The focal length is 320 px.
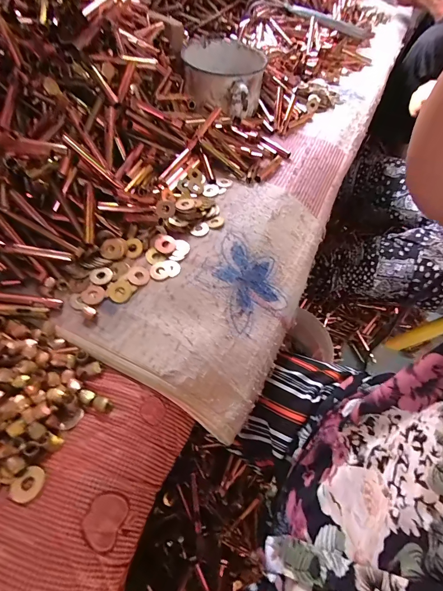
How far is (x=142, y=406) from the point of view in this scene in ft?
0.951

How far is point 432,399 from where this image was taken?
231mm

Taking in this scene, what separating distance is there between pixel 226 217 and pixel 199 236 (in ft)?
0.167

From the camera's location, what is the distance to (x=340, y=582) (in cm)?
23.3

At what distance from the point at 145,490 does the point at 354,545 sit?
0.171 meters

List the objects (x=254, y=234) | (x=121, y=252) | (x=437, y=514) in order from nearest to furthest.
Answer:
(x=437, y=514), (x=121, y=252), (x=254, y=234)

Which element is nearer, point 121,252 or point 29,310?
point 29,310

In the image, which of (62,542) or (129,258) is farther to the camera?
(129,258)

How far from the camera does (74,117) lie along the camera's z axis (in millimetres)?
372

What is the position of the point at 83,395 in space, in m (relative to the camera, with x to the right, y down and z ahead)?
(-0.127, 0.092, 0.292)

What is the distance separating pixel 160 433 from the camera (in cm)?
29.1

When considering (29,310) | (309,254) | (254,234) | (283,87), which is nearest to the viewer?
(29,310)

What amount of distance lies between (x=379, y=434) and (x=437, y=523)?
8.0cm

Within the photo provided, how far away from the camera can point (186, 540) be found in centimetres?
49.3

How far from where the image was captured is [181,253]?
1.277ft

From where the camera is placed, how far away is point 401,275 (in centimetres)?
70.1

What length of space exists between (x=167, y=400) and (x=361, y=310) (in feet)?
2.569

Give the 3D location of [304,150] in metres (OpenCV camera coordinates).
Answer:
(0.147, -0.258, 0.561)

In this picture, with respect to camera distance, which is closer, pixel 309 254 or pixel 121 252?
pixel 121 252

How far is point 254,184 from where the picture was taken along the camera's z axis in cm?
47.2

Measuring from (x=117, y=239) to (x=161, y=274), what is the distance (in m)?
0.073

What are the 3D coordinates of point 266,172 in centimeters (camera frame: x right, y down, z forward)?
(7.2, -19.6, 50.3)

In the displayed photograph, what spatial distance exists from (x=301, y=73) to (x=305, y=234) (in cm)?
46.8
